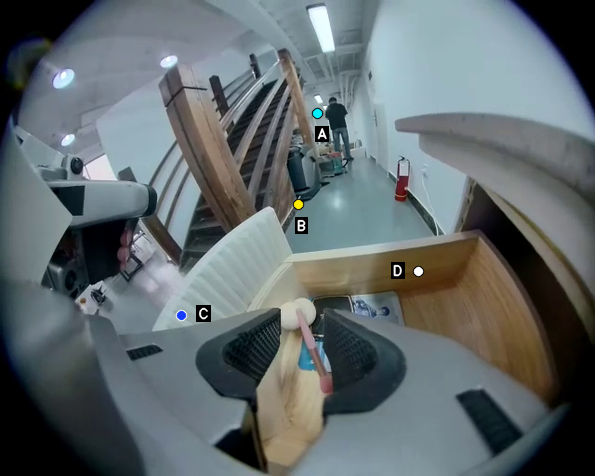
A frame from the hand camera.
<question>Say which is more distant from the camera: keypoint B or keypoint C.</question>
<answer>I think keypoint B.</answer>
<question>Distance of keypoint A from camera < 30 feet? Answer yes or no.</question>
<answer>Yes.</answer>
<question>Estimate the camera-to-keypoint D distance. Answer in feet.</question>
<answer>Looks like 0.5 feet.</answer>
